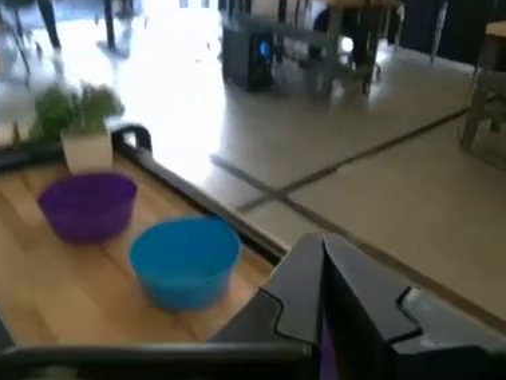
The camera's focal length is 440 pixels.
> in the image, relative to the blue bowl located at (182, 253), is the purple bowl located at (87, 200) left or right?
left
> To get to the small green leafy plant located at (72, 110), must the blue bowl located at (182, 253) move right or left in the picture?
left
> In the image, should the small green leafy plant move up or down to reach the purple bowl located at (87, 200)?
down
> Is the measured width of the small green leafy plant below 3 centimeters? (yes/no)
no
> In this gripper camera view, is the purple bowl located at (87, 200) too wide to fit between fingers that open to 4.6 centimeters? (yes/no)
yes
